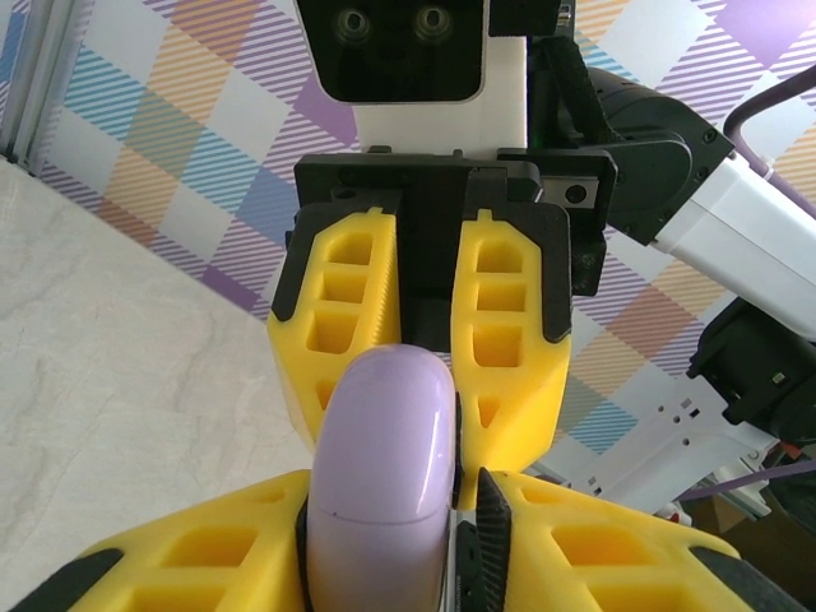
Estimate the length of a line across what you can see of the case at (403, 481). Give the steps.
Actual size ≈ 2.0 cm
Edge pixels: (311, 473), (453, 486)
Size in pixels = √((453 − 311)² + (486 − 473)²) = 143 px
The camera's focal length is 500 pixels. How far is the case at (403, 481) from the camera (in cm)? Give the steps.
Distance from the camera = focal length × actual size / size in pixels = 500 × 2.0 / 143 = 7.0 cm
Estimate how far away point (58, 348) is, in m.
0.474
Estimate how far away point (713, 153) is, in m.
0.222
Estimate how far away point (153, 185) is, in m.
0.707
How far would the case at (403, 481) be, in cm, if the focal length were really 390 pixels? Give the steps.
Distance from the camera = focal length × actual size / size in pixels = 390 × 2.0 / 143 = 5.5 cm
